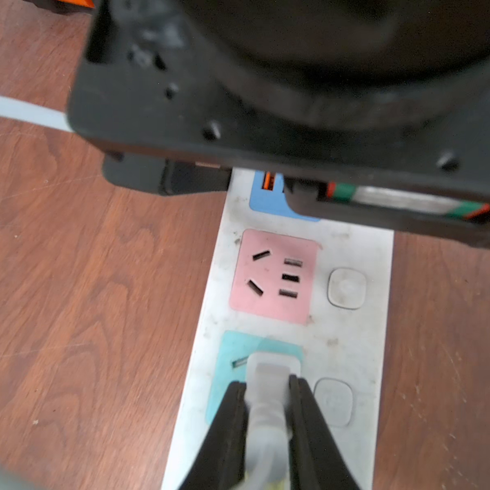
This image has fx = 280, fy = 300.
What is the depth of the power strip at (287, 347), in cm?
11.6
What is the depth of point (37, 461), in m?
0.14
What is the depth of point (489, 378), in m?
0.13
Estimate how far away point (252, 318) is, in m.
0.12
